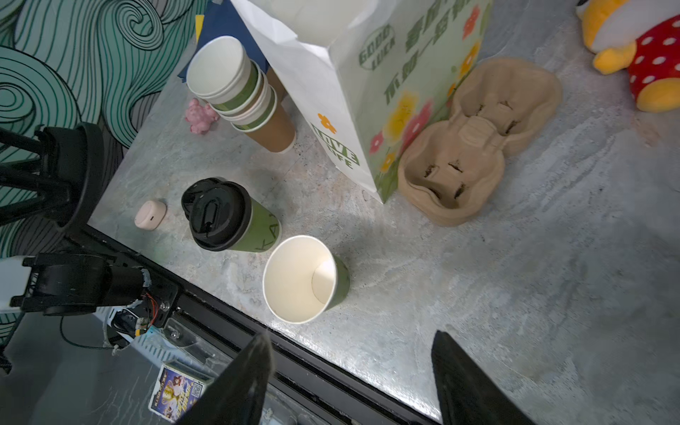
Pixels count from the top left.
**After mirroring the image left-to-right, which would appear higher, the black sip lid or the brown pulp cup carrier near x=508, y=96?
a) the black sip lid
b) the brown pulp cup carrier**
b

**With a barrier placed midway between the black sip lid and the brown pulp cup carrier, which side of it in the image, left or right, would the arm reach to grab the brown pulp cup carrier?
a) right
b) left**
a

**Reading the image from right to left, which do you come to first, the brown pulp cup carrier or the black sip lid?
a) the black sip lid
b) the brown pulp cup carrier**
b

